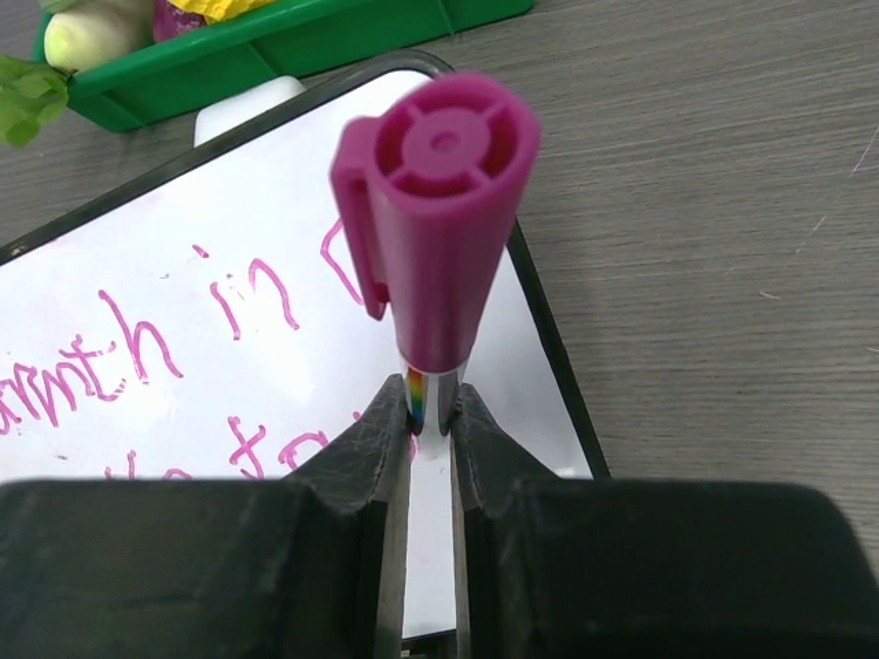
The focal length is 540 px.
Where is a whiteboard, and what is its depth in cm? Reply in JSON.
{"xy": [190, 337], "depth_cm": 19.1}
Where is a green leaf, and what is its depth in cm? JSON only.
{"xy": [32, 85], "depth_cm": 31.0}
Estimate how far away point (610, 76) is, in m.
0.289
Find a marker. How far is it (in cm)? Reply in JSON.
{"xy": [429, 177], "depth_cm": 4.2}
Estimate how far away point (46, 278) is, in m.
0.192
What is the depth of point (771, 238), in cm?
24.0
